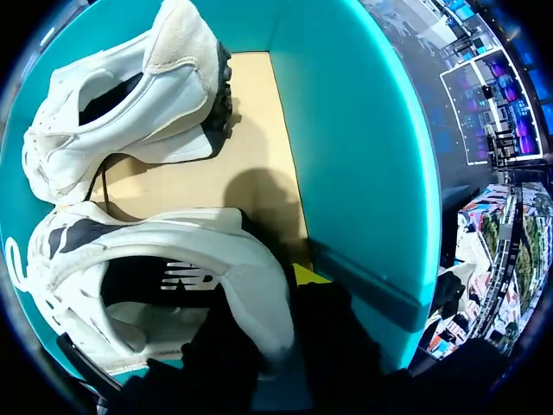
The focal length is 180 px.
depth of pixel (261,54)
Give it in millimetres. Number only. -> 164
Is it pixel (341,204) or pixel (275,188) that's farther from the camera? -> pixel (275,188)
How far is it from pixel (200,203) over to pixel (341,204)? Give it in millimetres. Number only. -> 122
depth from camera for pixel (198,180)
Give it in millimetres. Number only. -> 157
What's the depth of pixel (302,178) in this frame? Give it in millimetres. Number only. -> 160
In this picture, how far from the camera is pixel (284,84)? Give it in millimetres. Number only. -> 148
